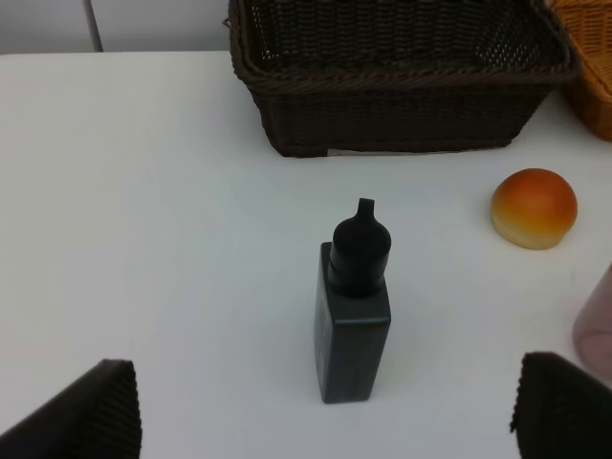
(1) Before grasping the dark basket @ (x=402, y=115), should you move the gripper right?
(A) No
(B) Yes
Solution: B
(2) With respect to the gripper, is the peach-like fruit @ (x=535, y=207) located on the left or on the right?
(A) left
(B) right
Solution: B
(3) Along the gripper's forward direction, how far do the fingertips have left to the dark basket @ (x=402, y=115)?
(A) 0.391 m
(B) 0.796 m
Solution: A
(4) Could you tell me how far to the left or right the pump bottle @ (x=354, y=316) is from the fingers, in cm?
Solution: 1.9 cm right.
